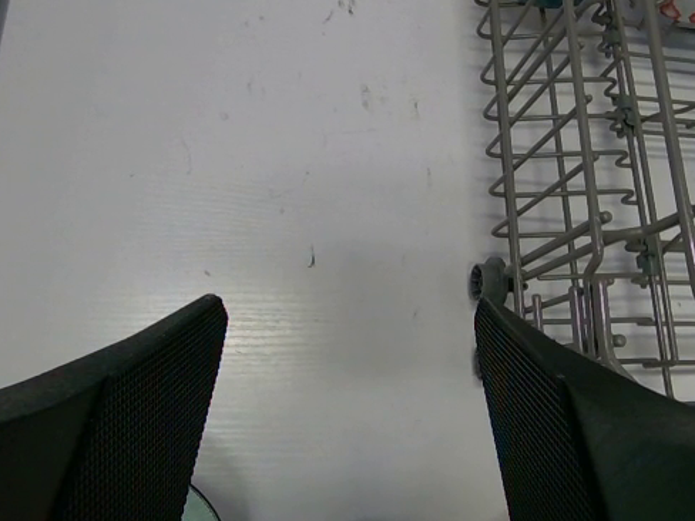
What depth does the camera see the rack at (657, 181) at?
(a) 627 millimetres
(b) 423 millimetres
-> (b)
Need to know the nearer one: the spot at pixel (607, 51) or the spot at pixel (59, 514).
(a) the spot at pixel (59, 514)
(b) the spot at pixel (607, 51)
-> (a)
What depth does the camera see the spot at pixel (30, 46) at?
(a) 191 millimetres
(b) 398 millimetres
-> (b)
What distance separates the spot at pixel (677, 249) from the rack at (657, 181)?
(a) 59 millimetres
(b) 36 millimetres
-> (a)
What depth does the camera see the spot at pixel (459, 234) at?
(a) 403 millimetres
(b) 252 millimetres
-> (a)
